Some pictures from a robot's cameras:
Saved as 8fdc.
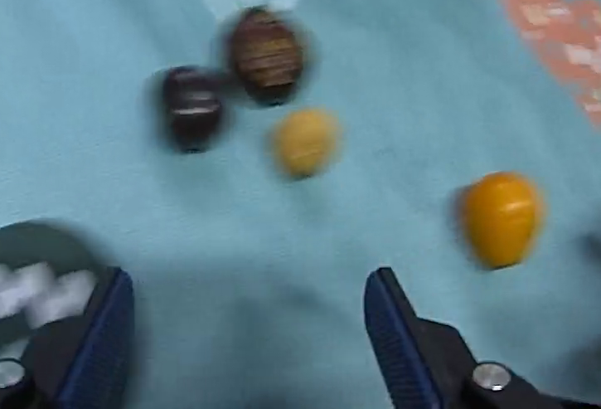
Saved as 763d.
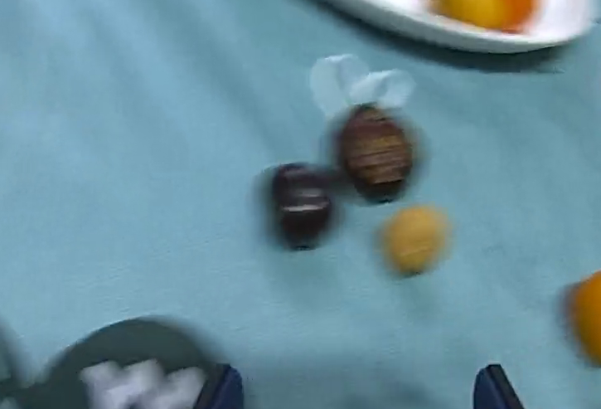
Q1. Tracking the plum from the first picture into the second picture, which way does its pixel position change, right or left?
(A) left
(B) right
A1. B

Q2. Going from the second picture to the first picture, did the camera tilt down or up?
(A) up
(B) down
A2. B

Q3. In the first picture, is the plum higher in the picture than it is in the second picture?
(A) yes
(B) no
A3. A

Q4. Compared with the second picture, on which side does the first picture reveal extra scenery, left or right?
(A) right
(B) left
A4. A

